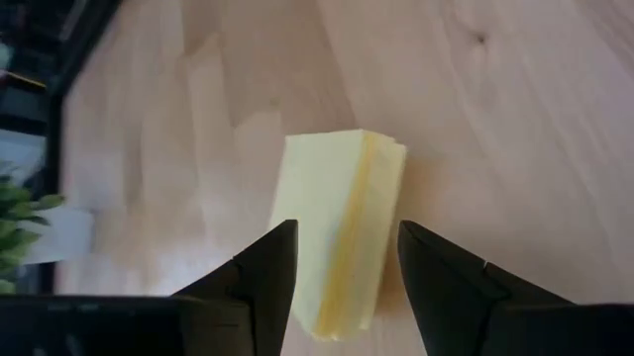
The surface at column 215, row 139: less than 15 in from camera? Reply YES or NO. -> YES.
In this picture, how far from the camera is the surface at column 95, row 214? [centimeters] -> Approx. 41 cm.
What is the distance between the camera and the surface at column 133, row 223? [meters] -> Approx. 0.33 m.
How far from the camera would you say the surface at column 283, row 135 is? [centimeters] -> Approx. 20 cm.
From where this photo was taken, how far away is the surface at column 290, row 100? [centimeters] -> Approx. 20 cm.
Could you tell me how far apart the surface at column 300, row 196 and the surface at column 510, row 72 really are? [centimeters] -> Approx. 10 cm.
